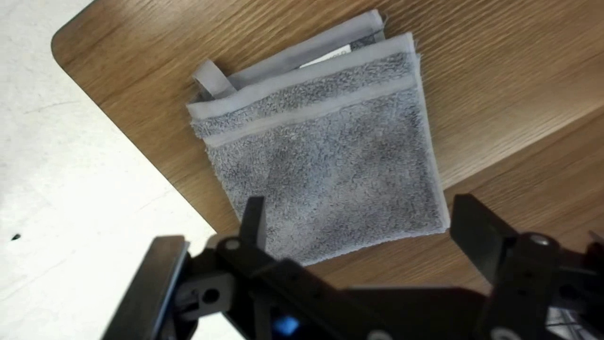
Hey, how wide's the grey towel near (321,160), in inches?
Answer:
6.7 in
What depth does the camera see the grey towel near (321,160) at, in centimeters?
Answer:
26.6 cm
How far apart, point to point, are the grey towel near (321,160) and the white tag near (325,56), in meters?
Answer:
0.077 m
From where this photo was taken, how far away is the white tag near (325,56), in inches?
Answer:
10.1 in
